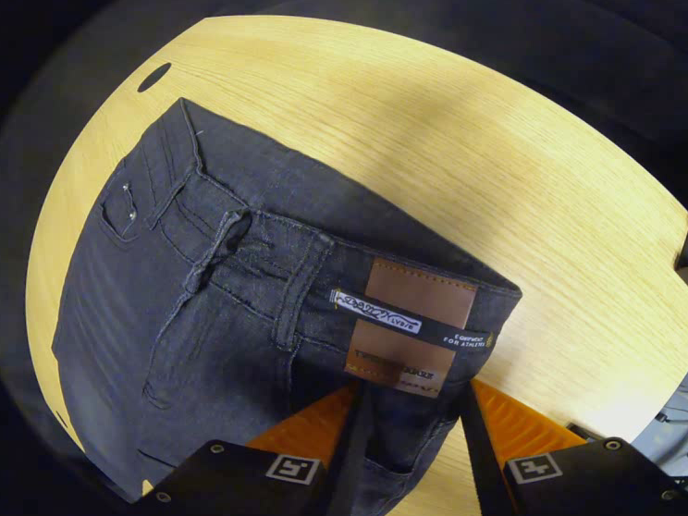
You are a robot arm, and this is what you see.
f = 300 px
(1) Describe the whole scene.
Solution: A pair of dark jeans lies on a light wooden table, with a brown patch and a black label strip at the waistband. Two gripper fingers with orange inner parts and black-and-white square markers reach in from the bottom of the picture. The surroundings beyond the table are mostly dark.
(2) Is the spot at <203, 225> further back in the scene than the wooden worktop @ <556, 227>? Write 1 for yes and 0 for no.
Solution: 1
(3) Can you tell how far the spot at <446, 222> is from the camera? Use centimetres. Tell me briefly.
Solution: The spot at <446, 222> sits about 14.7 centimeters away.
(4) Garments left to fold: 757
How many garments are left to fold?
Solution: There are 757 garments left to fold.
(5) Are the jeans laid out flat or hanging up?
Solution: The jeans are laid out flat on the table.
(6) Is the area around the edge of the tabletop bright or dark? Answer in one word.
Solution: Dark
